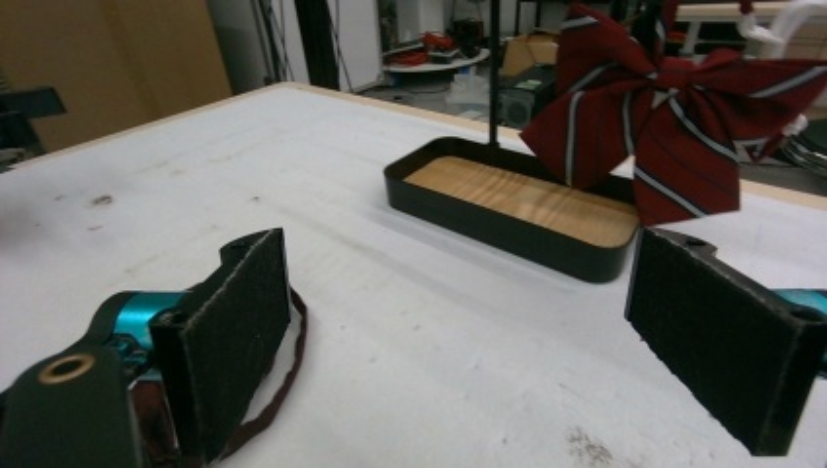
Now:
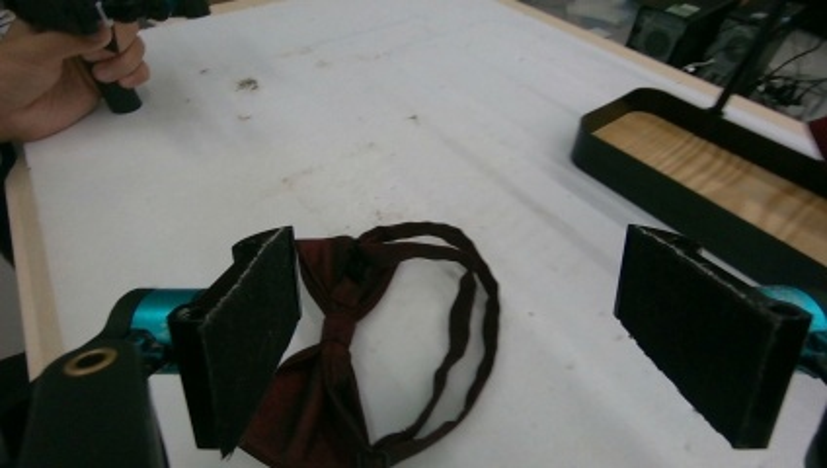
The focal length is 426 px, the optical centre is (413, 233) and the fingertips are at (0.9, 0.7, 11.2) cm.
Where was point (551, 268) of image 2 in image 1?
[363, 288]
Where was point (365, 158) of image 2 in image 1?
[207, 238]
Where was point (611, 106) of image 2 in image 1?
[413, 156]
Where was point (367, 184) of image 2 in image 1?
[207, 258]
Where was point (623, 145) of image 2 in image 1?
[427, 183]
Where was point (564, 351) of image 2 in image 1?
[369, 349]
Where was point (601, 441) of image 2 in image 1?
[394, 411]
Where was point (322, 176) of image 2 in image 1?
[165, 260]
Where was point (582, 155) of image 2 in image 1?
[393, 197]
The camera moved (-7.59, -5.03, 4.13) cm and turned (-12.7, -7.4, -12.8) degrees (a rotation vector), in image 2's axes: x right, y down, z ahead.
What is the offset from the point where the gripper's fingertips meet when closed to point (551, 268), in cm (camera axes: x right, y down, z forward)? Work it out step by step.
Same point in image 1: (363, 288)
Lens distortion: small
Without the rotation = (363, 288) rotated by (12.7, 7.4, 12.8) degrees = (418, 188)
Disparity in x = 418 - 551 = -133 px
Pixels from centre = 418 - 413 = 5 px
Depth = (focal length × move right - pixels from centre × move ahead) / disparity = (426 × (-7.59) - 5 × 4.13) / (-133) = (-3233.34 - 20.65) / (-133) = -3253.99 / (-133) = 24.5 cm
Right of the camera = (x - centre x) × depth / focal length = (551 - 413) × 24.5 / 426 = 7.9 cm
Down from the camera = (y - centre y) × depth / focal length = (268 - 233) × 24.5 / 426 = 2.0 cm
From the fingertips = (right, down, depth) - fingertips = (7.9, 2.0, 24.5) - (0.9, 0.7, 11.2) = (7.0, 1.3, 13.3) cm
Between the fingers? no
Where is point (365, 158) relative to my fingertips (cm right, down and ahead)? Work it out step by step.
Same point in image 1: (207, 238)
Lens distortion: small
Without the rotation = (207, 238) rotated by (12.7, 7.4, 12.8) degrees = (280, 106)
Disparity in x = 280 - 365 = -85 px
Pixels from centre = 280 - 413 = -133 px
Depth = (focal length × move right - pixels from centre × move ahead) / disparity = (426 × (-7.59) - (-133) × 4.13) / (-85) = (-3233.34 - (-549.29)) / (-85) = -2684.05 / (-85) = 31.6 cm
Right of the camera = (x - centre x) × depth / focal length = (365 - 413) × 31.6 / 426 = -3.6 cm
Down from the camera = (y - centre y) × depth / focal length = (158 - 233) × 31.6 / 426 = -5.6 cm
From the fingertips = (right, down, depth) - fingertips = (-3.6, -5.6, 31.6) - (0.9, 0.7, 11.2) = (-4.5, -6.3, 20.4) cm
Between the fingers? no
